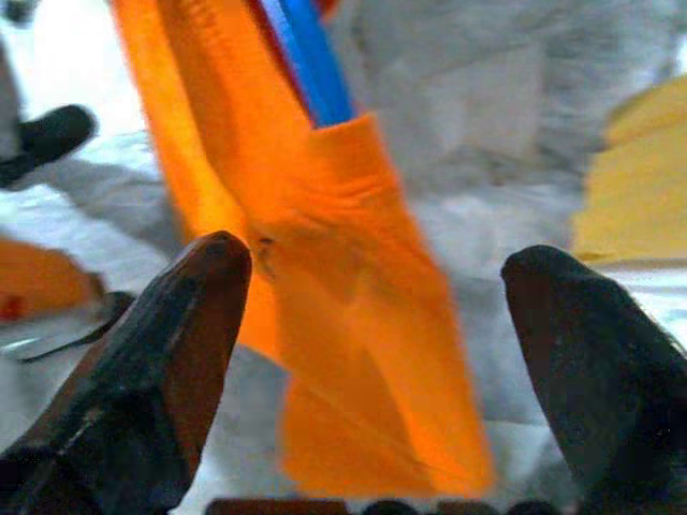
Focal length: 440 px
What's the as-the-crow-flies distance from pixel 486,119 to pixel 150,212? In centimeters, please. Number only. 74.6
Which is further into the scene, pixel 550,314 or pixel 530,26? pixel 530,26
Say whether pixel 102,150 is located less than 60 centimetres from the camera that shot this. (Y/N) N
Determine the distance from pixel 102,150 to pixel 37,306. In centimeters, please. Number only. 49.2
